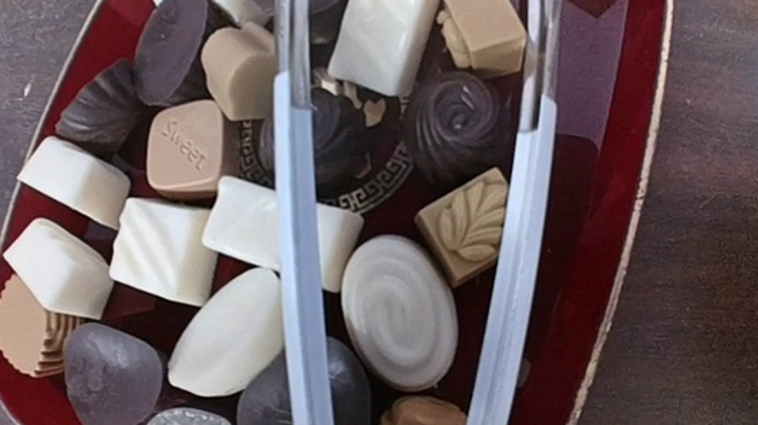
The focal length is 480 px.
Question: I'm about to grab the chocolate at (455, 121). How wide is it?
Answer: 0.024m

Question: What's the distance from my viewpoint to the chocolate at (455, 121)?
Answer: 0.108m

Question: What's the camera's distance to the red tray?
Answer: 0.127m

